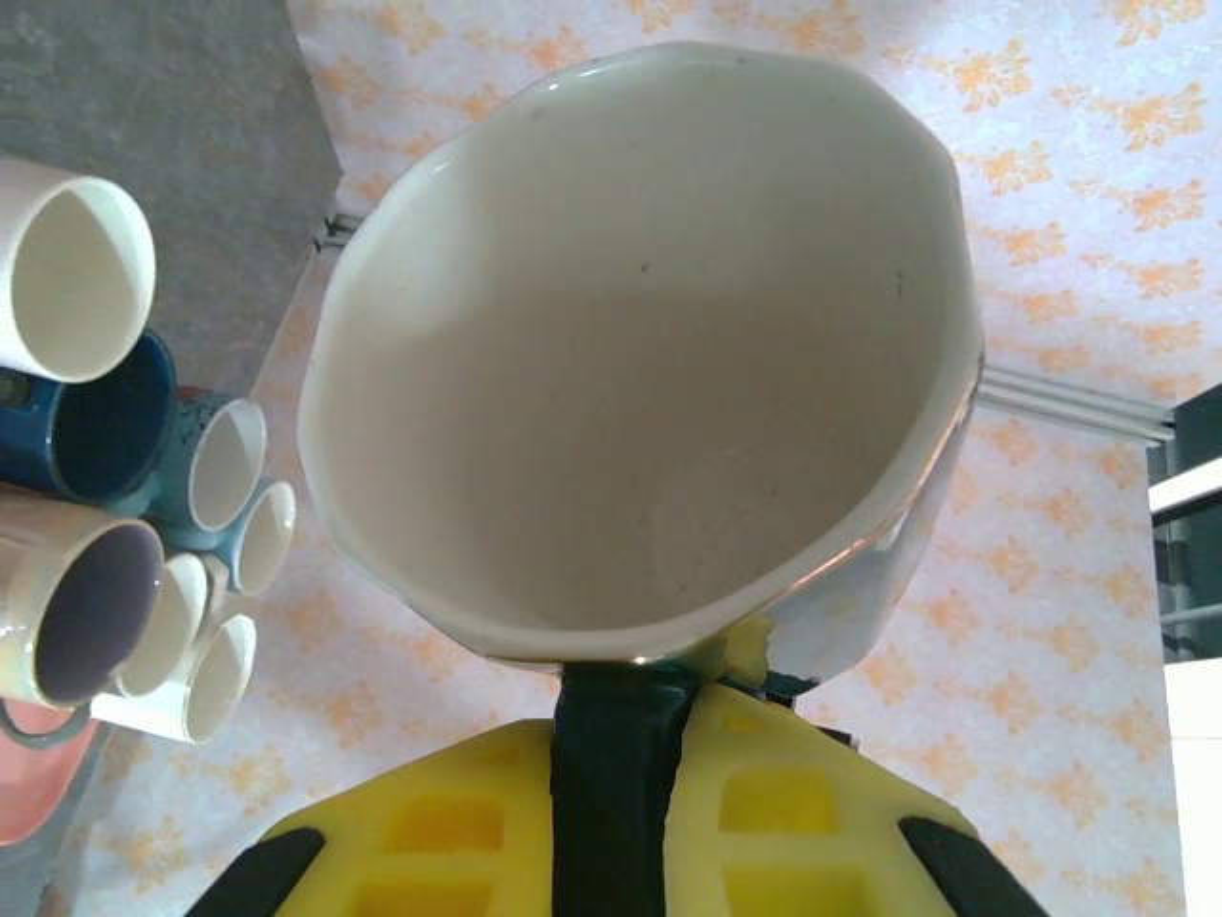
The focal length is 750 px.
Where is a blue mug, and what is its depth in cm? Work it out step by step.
Location: (201, 482)
Edge pixels: (165, 523), (242, 397)
Apparent span = sqrt((242 - 165)^2 + (523 - 397)^2) = 148 px
Actual span: about 8.3 cm
Distance = focal length * actual span / apparent span = 750 * 8.3 / 148 = 42.1 cm
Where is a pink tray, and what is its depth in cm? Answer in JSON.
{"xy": [35, 778], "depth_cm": 49.7}
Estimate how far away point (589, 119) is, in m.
0.11
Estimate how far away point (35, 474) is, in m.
0.33
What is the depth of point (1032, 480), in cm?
82.0
